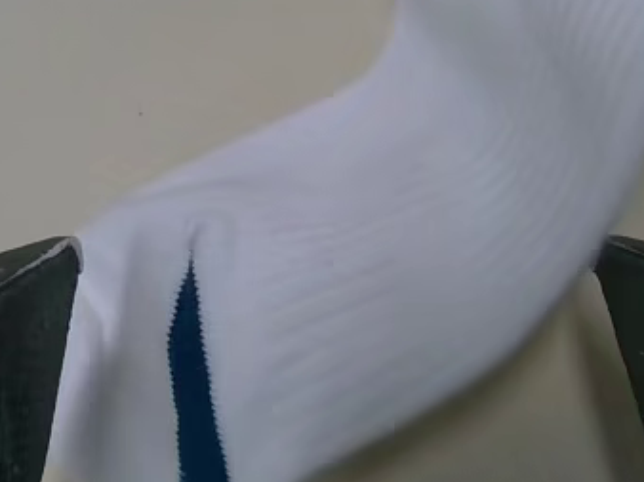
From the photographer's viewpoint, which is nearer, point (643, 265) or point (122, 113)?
point (643, 265)

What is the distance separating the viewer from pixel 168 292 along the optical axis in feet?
0.366

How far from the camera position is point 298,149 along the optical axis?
0.124 meters

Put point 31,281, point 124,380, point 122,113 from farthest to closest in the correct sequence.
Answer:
point 122,113 → point 124,380 → point 31,281

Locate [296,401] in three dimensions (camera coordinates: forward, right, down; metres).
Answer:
(0.100, -0.004, 0.021)

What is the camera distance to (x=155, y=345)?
4.29 inches

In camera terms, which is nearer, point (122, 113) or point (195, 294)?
point (195, 294)

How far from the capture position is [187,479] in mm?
102

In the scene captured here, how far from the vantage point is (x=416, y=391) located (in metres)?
0.098

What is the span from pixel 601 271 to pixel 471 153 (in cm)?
2.5

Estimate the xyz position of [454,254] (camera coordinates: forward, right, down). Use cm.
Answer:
(10.0, 1.7, 0.2)

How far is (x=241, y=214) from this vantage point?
0.116 meters

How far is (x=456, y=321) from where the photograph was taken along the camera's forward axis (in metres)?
0.098

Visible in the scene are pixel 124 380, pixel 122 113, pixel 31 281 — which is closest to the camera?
pixel 31 281

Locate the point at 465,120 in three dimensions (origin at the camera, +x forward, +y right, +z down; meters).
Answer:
(0.109, 0.021, -0.017)

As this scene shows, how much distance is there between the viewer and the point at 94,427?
109 millimetres

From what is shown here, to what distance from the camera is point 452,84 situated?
11.5cm

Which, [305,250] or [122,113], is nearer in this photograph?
[305,250]

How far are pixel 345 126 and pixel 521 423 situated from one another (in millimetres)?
53

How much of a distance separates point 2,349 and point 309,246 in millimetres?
48
